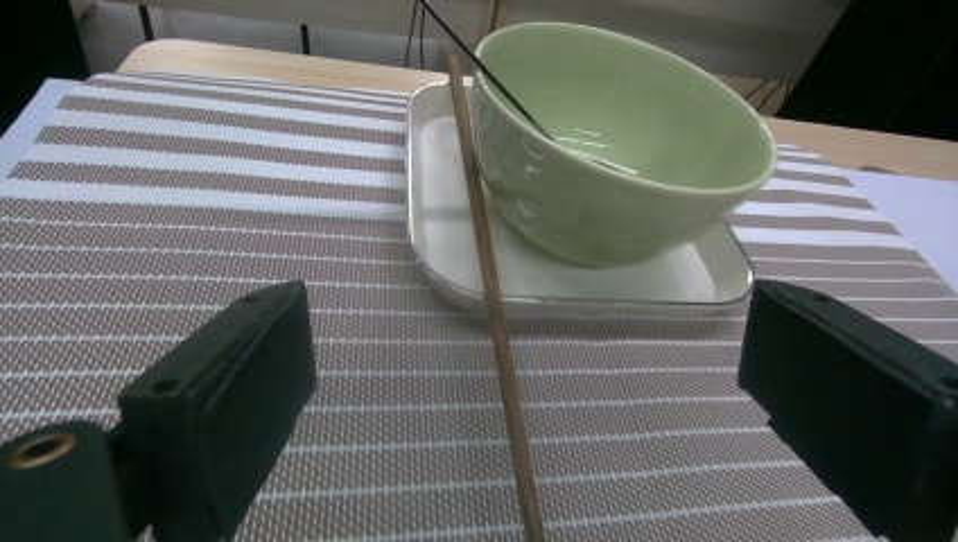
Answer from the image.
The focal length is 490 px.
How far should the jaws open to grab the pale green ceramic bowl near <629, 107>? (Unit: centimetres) My estimate is 11.5 centimetres.
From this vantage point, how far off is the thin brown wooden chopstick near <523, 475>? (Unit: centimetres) Close to 15.3 centimetres.
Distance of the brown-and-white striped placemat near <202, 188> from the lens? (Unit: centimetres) The depth is 20.8 centimetres.
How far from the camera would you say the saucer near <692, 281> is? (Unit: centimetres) I'd estimate 22.3 centimetres.
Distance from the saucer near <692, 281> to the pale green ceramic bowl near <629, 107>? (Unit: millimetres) It comes to 90 millimetres.
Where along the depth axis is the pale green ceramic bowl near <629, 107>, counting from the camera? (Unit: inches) Close to 9.5 inches.
